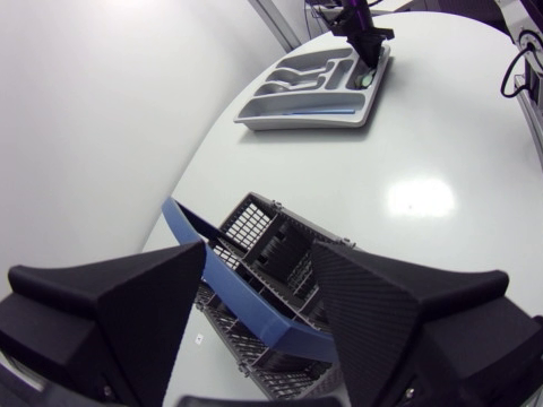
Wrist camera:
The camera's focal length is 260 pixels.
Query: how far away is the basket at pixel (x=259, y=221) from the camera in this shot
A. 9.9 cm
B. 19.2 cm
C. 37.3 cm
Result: C
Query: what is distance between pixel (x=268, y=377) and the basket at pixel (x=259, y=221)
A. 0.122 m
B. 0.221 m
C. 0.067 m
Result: B
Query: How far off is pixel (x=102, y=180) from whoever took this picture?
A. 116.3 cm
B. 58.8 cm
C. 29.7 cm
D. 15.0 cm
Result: B
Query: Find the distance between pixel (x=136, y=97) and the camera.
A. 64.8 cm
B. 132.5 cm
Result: A
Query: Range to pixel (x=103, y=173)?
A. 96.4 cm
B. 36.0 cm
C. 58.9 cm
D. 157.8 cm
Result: C
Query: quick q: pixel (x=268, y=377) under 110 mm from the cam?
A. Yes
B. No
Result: B
